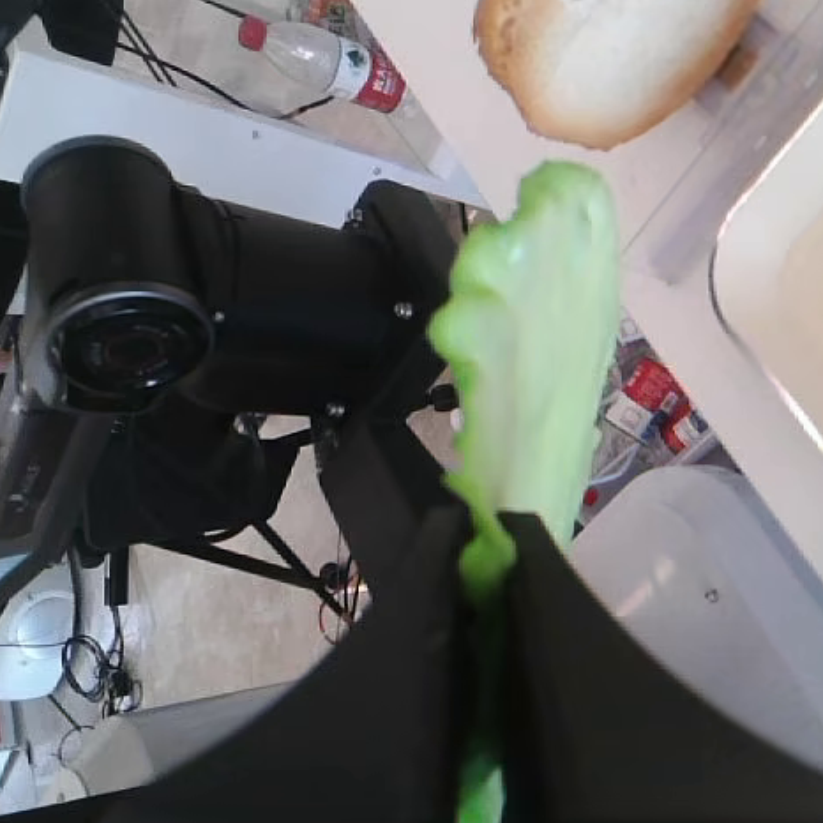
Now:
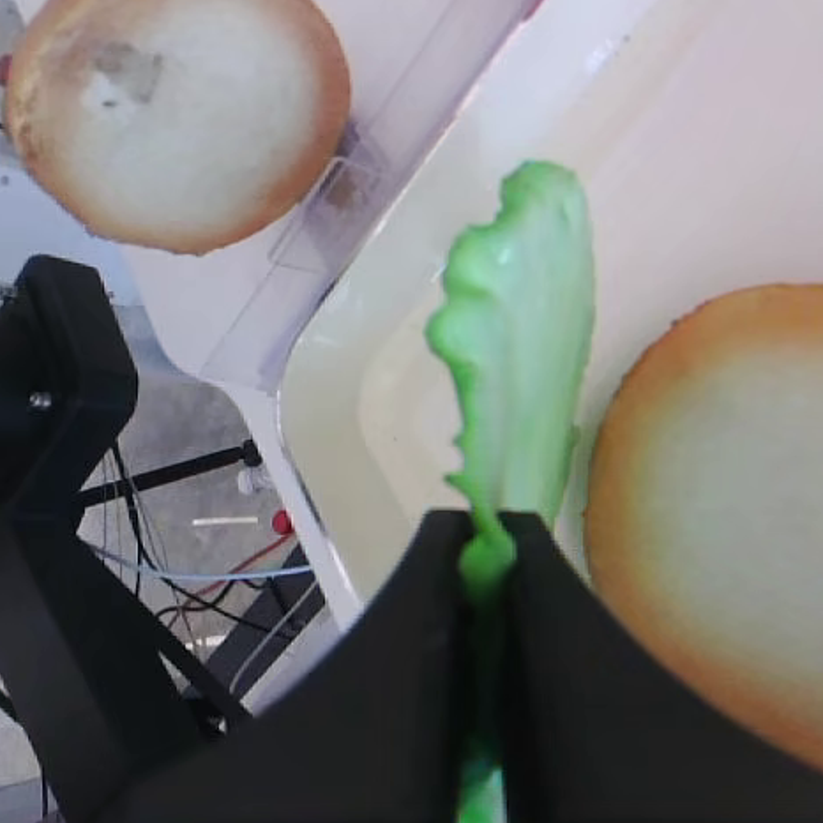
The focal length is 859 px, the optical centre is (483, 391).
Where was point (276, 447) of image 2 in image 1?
[669, 334]
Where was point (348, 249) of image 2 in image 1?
[763, 132]
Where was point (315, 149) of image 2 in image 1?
[723, 37]
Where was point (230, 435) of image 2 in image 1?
hidden
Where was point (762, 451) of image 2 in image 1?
out of view
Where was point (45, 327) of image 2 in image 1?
[395, 243]
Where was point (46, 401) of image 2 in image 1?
[408, 311]
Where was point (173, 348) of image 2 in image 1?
hidden
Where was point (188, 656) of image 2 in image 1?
hidden
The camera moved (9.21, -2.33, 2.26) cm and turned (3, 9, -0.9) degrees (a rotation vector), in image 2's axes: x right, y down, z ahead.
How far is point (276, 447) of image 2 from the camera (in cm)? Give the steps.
In image 1: (669, 334)
Lens distortion: small
Corrected for the turn = (669, 334) rotated by (-3, -9, 0.9) degrees = (532, 382)
Disparity in x = 532 - 276 = 256 px
Pixels from centre = 532 - 483 = 49 px
Depth = (focal length * move right - pixels from centre * move ahead) / disparity = (859 * 9.21 - 49 * 2.26) / 256 = (7911.39 - 110.74) / 256 = 7800.65 / 256 = 30.5 cm
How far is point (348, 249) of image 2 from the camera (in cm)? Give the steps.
In image 1: (763, 132)
Lens distortion: small
Corrected for the turn = (763, 132) rotated by (-3, -9, 0.9) degrees = (621, 192)
Disparity in x = 621 - 348 = 273 px
Pixels from centre = 621 - 483 = 138 px
Depth = (focal length * move right - pixels from centre * move ahead) / disparity = (859 * 9.21 - 138 * 2.26) / 273 = (7911.39 - 311.88) / 273 = 7599.51 / 273 = 27.8 cm
